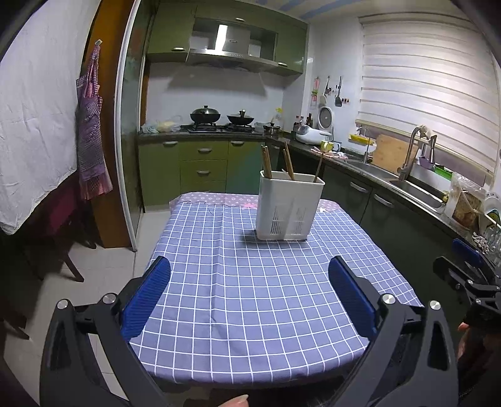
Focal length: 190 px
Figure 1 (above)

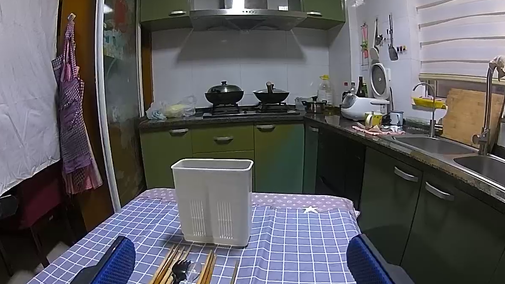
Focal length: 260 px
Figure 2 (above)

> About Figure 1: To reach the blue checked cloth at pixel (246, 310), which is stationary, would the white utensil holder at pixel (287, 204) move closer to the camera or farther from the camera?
closer
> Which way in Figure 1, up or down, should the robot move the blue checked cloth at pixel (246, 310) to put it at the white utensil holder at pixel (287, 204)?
up
